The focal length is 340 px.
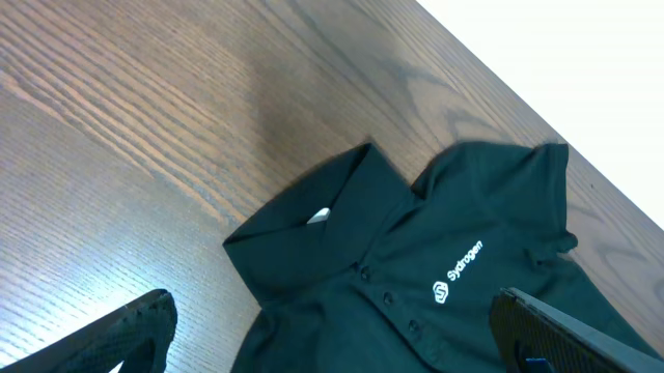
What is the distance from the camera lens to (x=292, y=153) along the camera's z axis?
0.35 m

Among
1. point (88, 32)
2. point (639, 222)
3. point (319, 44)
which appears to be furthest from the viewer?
point (639, 222)

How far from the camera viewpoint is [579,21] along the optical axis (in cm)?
33.7

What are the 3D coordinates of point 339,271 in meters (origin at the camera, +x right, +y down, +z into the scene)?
(0.005, 0.087, 0.347)

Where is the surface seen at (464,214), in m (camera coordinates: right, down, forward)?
(0.156, 0.034, 0.406)

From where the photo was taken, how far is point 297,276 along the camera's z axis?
1.087ft

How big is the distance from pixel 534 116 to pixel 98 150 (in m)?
0.52

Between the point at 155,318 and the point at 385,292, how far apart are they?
30.3 centimetres

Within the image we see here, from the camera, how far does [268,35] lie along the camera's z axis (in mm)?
351

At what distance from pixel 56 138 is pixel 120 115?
0.05 m

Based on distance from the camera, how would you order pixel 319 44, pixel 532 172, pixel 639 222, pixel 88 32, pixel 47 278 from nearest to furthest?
pixel 47 278, pixel 88 32, pixel 319 44, pixel 532 172, pixel 639 222

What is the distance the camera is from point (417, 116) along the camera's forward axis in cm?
40.3

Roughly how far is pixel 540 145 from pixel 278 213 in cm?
37.5

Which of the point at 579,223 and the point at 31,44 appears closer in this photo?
the point at 31,44

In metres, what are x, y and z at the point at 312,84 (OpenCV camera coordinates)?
(-0.024, -0.111, 0.362)

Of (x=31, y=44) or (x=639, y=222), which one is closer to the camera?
(x=31, y=44)

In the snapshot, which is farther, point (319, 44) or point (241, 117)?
point (319, 44)

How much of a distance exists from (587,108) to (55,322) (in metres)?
0.60

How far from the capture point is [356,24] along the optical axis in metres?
0.39

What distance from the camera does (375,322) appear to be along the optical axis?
35.3 cm

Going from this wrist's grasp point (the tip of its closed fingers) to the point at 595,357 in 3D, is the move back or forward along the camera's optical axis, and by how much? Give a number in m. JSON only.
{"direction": "back", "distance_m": 0.035}

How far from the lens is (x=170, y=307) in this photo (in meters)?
0.09

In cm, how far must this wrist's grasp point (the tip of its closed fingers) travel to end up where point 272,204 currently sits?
24.6

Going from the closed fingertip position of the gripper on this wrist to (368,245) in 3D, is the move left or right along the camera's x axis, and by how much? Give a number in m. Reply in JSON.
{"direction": "right", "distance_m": 0.037}

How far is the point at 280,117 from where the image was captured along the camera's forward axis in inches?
13.65

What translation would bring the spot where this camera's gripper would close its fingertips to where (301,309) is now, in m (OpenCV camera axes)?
(-0.032, 0.086, 0.234)

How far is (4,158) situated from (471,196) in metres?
0.45
